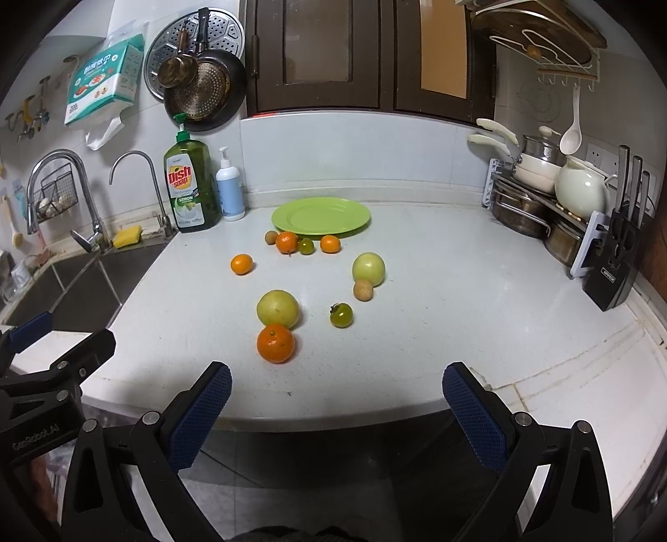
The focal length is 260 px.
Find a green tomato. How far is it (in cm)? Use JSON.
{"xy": [341, 315], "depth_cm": 31.0}
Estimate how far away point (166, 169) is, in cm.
45.7
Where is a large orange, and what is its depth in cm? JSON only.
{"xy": [275, 343], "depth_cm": 26.0}
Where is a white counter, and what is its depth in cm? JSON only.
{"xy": [438, 300], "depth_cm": 36.1}
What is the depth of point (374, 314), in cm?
34.1
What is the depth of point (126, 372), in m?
0.243
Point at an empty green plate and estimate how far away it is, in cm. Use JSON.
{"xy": [321, 216], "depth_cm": 59.5}
